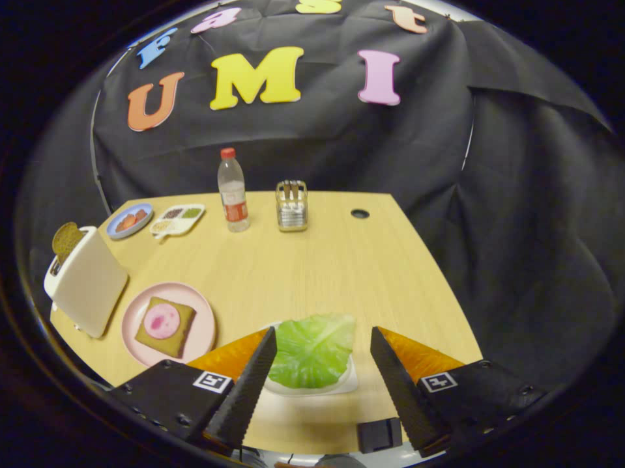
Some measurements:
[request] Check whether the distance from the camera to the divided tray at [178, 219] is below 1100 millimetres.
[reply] yes
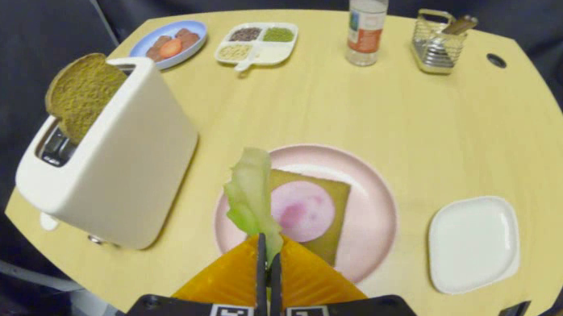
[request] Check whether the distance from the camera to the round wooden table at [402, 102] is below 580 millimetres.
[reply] yes
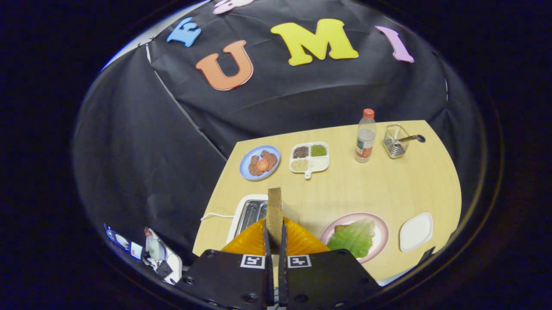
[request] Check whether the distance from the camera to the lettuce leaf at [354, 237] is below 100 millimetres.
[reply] no
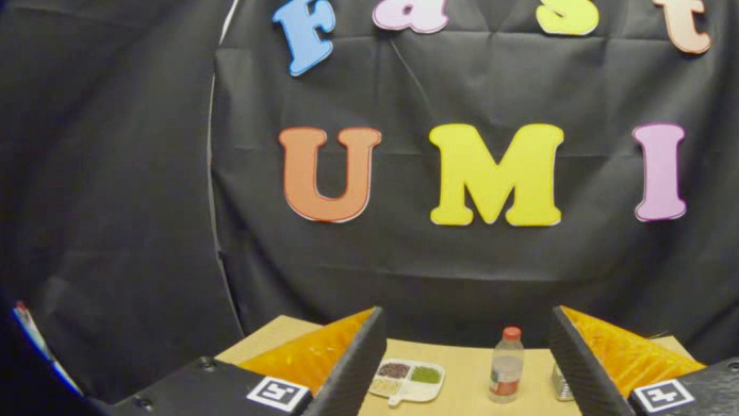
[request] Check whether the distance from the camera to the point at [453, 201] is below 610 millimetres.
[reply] no
